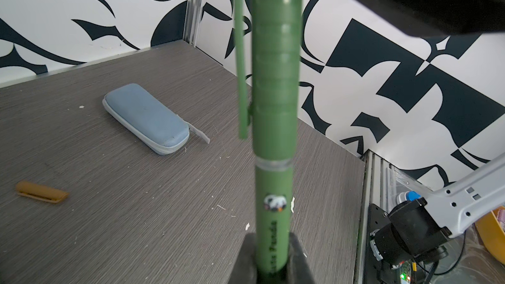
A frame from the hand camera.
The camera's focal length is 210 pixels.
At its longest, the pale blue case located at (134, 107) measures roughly 18 centimeters.
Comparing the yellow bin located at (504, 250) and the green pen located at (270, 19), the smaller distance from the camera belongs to the green pen.
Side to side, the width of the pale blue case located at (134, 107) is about 8 centimeters.
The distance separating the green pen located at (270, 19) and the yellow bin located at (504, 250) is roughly 84 centimeters.
